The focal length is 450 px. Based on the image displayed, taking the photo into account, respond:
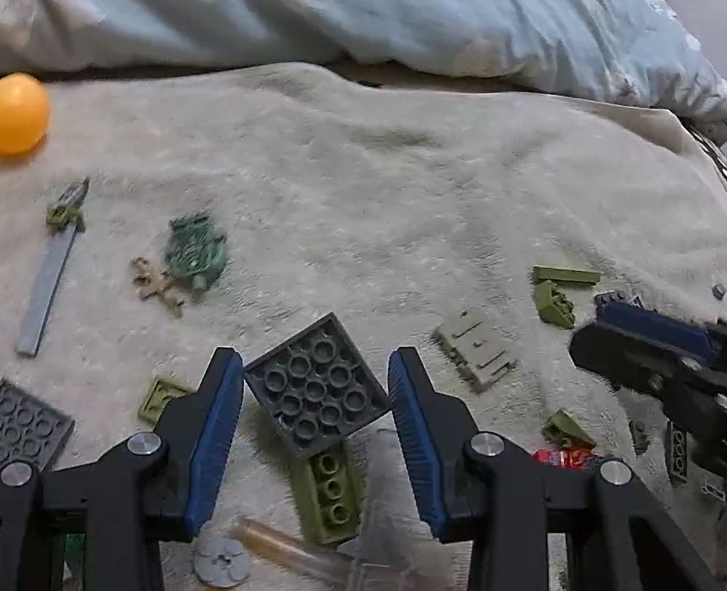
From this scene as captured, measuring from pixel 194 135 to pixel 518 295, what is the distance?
176 mm

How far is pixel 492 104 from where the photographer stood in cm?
30.9

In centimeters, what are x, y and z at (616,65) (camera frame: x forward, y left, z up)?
(38.1, -28.6, 23.6)

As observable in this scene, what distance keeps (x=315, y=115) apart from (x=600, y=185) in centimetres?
21.7

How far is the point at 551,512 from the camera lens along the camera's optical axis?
2.81 inches

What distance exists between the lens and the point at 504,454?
0.264ft

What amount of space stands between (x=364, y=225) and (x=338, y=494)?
0.118 m

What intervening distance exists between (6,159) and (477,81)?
0.354 metres

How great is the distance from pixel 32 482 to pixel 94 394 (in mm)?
65

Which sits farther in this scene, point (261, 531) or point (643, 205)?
point (643, 205)

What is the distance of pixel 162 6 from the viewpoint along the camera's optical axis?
0.204m

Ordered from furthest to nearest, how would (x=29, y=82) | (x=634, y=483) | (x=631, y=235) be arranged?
(x=631, y=235), (x=29, y=82), (x=634, y=483)

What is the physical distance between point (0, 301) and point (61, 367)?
0.129ft

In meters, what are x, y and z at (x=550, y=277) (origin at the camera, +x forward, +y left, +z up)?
(0.211, -0.095, 0.007)

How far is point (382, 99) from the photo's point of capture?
0.264 meters

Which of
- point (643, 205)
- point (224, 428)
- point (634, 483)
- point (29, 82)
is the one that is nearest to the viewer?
point (634, 483)

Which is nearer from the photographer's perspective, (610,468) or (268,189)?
(610,468)

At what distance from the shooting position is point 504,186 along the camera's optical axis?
248mm

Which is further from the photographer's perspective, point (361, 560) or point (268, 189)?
point (268, 189)

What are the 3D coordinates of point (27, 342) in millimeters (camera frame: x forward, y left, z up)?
(120, 113, -20)

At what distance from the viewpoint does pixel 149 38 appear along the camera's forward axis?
0.208 meters

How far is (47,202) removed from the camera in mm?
152

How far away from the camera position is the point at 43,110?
158 mm
